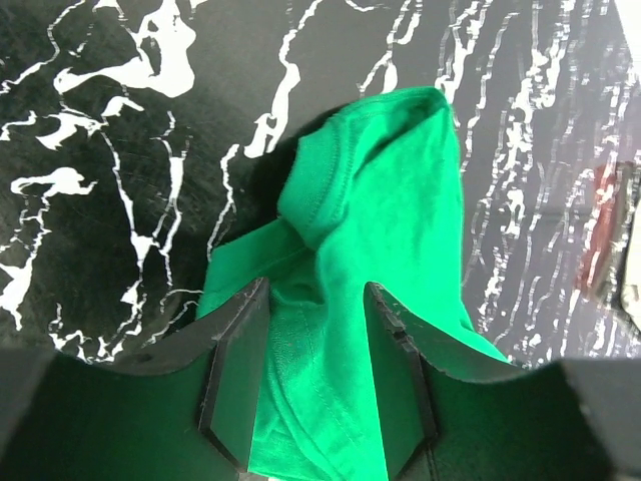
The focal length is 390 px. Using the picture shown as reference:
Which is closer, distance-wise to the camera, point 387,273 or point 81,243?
point 81,243

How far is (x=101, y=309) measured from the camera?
0.145 meters

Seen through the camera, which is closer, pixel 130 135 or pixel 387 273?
pixel 130 135

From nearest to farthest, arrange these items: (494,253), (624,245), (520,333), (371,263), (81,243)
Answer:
(81,243)
(371,263)
(494,253)
(520,333)
(624,245)

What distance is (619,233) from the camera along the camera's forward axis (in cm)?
53.7

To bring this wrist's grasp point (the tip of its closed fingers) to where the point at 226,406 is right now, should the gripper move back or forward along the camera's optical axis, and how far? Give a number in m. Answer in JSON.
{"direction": "back", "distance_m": 0.060}

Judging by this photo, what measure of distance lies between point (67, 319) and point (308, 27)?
0.553 ft

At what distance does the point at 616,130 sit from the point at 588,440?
61.1 cm

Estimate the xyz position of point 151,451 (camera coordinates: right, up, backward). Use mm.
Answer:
(-26, -31, -58)

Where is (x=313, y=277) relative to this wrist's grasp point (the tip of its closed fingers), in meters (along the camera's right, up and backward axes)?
(-0.002, 0.005, -0.023)

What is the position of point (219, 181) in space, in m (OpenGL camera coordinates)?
(-0.045, 0.027, -0.170)

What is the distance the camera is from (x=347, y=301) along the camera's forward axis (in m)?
0.174

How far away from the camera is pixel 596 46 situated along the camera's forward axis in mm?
434

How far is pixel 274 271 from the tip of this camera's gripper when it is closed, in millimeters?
34

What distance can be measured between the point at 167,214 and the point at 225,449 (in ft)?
0.325

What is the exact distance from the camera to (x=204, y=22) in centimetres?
16.1

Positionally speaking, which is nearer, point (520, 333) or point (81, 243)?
point (81, 243)

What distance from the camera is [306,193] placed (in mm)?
165

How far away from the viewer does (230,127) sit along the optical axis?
17.2 cm

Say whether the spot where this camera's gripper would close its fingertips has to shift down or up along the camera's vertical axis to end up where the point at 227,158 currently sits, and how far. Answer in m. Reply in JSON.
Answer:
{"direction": "up", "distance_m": 0.057}

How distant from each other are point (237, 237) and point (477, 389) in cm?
14.5

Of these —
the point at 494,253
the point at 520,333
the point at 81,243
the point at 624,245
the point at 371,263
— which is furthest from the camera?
the point at 624,245

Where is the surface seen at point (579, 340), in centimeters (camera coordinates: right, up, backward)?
(31.1, -11.6, -46.7)

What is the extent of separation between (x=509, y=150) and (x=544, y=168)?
0.071 m

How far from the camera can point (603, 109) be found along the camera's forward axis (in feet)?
1.524

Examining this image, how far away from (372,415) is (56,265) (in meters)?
0.145

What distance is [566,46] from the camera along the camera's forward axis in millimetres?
385
